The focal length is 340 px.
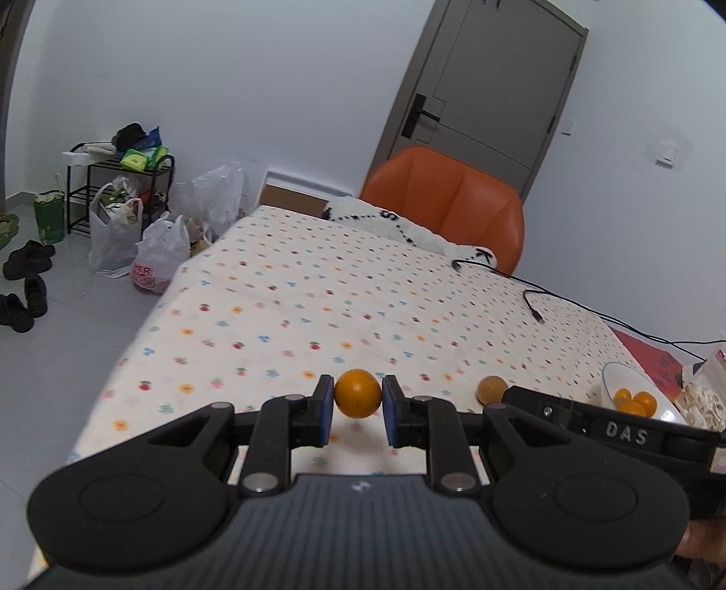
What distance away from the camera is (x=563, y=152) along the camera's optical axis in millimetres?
1416

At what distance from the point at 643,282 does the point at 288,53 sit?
180.3cm

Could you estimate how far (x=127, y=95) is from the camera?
1.234 m

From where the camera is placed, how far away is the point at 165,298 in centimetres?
23.6

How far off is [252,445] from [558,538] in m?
0.069

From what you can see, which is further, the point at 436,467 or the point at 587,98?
the point at 587,98

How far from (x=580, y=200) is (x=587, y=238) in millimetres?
209

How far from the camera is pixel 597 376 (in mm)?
371

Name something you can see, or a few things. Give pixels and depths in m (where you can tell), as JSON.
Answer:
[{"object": "white bowl", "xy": [610, 378]}, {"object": "floral tablecloth", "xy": [317, 308], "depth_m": 0.294}]

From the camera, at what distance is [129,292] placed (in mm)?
1276

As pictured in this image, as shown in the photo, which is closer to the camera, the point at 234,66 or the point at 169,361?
the point at 169,361

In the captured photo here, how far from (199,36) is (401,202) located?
4.622 feet

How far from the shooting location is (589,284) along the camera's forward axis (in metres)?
1.165

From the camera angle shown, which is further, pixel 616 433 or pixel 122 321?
pixel 122 321

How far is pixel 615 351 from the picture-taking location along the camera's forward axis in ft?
1.582

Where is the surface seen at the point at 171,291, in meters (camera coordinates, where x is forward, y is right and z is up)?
(0.245, -0.154, 0.010)

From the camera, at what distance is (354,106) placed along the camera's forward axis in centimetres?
144.3

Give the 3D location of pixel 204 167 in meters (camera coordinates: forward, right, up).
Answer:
(1.529, -0.816, 0.709)
